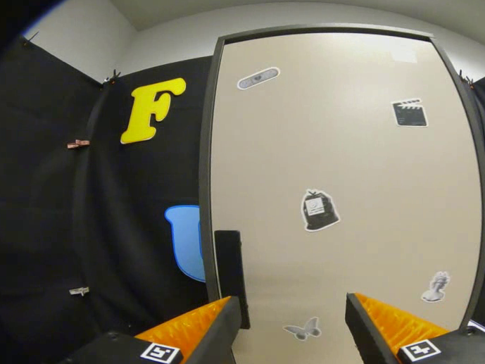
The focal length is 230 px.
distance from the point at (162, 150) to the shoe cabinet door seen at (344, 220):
76 cm
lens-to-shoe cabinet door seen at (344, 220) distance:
25 cm
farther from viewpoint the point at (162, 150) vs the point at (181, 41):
the point at (181, 41)
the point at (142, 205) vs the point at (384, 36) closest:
the point at (384, 36)
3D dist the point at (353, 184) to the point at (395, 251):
11 cm
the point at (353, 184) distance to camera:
25 cm
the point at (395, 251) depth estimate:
22 cm
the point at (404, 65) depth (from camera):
24 cm
